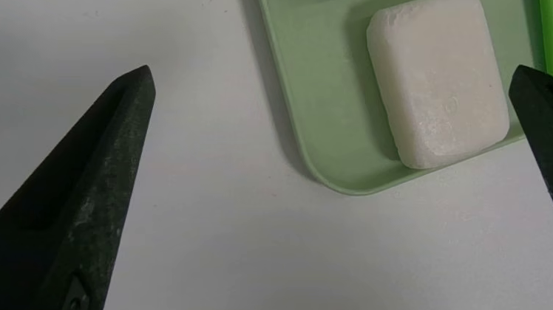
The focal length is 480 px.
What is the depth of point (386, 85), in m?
0.246
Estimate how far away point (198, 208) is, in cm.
24.3
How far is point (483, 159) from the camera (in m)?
0.283
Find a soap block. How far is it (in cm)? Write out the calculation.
Pixel: (427, 34)
Edge pixels: (418, 0), (461, 160)
Span in the image = sqrt((461 - 418)**2 + (160 - 0)**2) = 166 px
Real span ~ 8.5 cm
Depth = focal length * real span / span in the image = 480 * 8.5 / 166 = 24.6 cm
